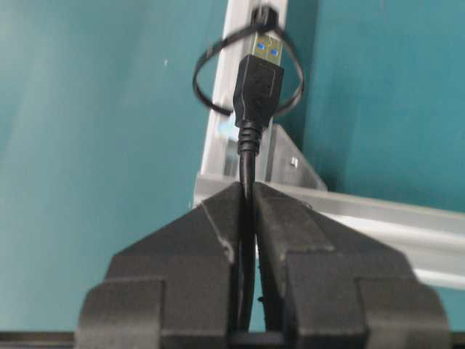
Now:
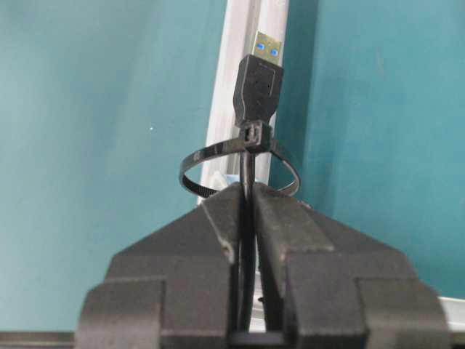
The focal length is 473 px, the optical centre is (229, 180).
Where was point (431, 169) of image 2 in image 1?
[430, 105]
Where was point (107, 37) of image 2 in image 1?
out of view
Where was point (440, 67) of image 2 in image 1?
[439, 13]
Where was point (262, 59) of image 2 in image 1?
moved
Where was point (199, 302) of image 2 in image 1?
on the gripper
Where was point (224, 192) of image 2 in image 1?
on the gripper
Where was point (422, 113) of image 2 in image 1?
[421, 55]
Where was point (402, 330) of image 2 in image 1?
on the gripper
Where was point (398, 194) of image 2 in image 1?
[398, 127]
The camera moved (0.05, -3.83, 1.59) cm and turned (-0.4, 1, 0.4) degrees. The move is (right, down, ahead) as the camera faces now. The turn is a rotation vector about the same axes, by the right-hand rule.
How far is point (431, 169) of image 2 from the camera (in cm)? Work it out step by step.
Match in image 1: (430, 105)
Lens distortion: small
With the camera's turn undone = (430, 105) rotated by (0.4, -1, -0.4) degrees = (420, 101)
Shift in y = 101 - 169 = -68 px
Pixels from centre = 101 - 180 = -79 px
Depth = (focal length · move down - pixels from centre · move ahead) / shift = (473 · (-3.83) - (-79) · 1.59) / (-68) = (-1811.59 - (-125.61)) / (-68) = -1685.98 / (-68) = 24.8 cm
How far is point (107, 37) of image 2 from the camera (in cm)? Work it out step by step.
Match in image 1: out of view, so can't triangulate
Depth by eye ≈ 25.2 cm
